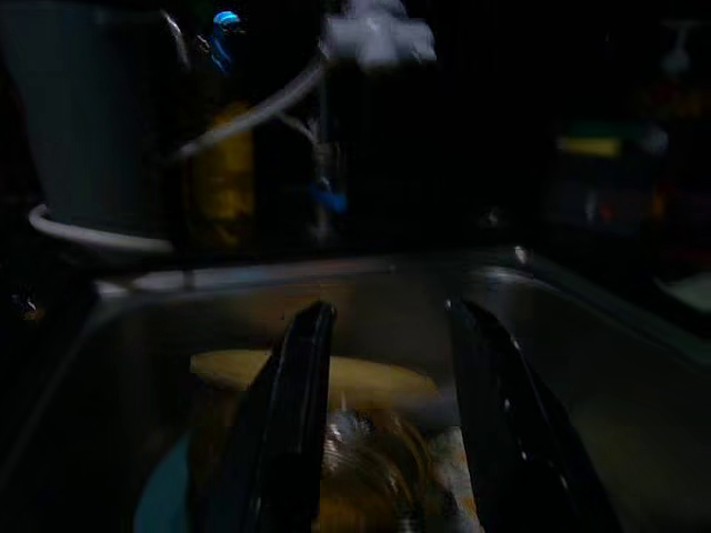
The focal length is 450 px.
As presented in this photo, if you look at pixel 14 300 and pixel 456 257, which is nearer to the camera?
pixel 14 300

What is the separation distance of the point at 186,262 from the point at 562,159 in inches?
19.24

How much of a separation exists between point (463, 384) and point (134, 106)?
0.421 m

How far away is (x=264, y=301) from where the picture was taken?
1.551 feet

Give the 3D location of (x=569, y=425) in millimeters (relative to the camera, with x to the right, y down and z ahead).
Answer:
(34, 27, 72)

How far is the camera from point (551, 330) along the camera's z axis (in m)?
0.499

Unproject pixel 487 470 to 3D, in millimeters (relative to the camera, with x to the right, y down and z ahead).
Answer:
(21, 35, 75)

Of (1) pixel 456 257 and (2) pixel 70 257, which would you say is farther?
(1) pixel 456 257

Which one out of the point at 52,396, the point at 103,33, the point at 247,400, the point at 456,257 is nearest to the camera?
the point at 247,400

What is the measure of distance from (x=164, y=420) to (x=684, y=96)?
72.7cm

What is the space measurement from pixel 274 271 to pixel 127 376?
173 millimetres

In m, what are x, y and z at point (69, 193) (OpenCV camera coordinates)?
(-0.263, -0.061, 0.409)

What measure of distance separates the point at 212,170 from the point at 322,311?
17.27 inches

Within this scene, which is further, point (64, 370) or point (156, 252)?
point (156, 252)

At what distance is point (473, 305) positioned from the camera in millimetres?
109

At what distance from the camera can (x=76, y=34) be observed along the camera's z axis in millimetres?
364

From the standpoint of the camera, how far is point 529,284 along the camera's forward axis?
20.42 inches

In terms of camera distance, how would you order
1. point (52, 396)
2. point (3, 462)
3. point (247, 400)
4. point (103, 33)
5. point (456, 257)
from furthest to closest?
point (456, 257) → point (103, 33) → point (52, 396) → point (3, 462) → point (247, 400)

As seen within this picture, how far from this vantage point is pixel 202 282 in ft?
1.543

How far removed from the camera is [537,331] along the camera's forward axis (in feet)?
1.695

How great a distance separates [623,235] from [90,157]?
61.9 centimetres

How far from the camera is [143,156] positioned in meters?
0.429

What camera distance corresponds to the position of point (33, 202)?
50.1 centimetres
